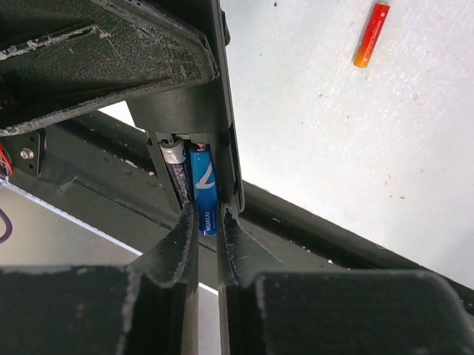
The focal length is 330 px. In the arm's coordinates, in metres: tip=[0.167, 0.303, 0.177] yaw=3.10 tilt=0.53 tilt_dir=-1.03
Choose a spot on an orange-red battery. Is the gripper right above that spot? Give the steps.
Orange-red battery: at (380, 9)
Spot straight below the gripper: (209, 207)
Offset right in the picture ≈ 0.076 m
Offset up in the picture ≈ 0.083 m
Picture right, in the arm's axes = (cos(yaw), sin(yaw)) = (cos(3.10), sin(3.10)) = (-0.999, 0.042)
Picture up, in the arm's axes = (-sin(yaw), cos(yaw)) = (-0.042, -0.999)
Move = offset right * picture right + offset up * picture up = 0.076 * (-0.999, 0.042) + 0.083 * (-0.042, -0.999) = (-0.079, -0.080) m
Target = tip + move = (0.167, 0.303) + (-0.079, -0.080) = (0.088, 0.223) m
Length of the move = sqrt((-0.079)^2 + (-0.080)^2) = 0.112 m
Lined up (within 0.02 m)? 0.112 >= 0.02, so no
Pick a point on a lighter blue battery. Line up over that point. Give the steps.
Lighter blue battery: at (203, 177)
Spot straight below the gripper: (209, 207)
Offset right in the picture ≈ -0.001 m
Offset up in the picture ≈ 0.018 m
Picture right, in the arm's axes = (cos(yaw), sin(yaw)) = (cos(3.10), sin(3.10)) = (-0.999, 0.042)
Picture up, in the arm's axes = (-sin(yaw), cos(yaw)) = (-0.042, -0.999)
Move = offset right * picture right + offset up * picture up = -0.001 * (-0.999, 0.042) + 0.018 * (-0.042, -0.999) = (0.000, -0.018) m
Target = tip + move = (0.167, 0.303) + (0.000, -0.018) = (0.167, 0.285) m
Length of the move = sqrt(0.000^2 + (-0.018)^2) = 0.018 m
Already lined up (within 0.02 m)? 0.018 < 0.02, so yes
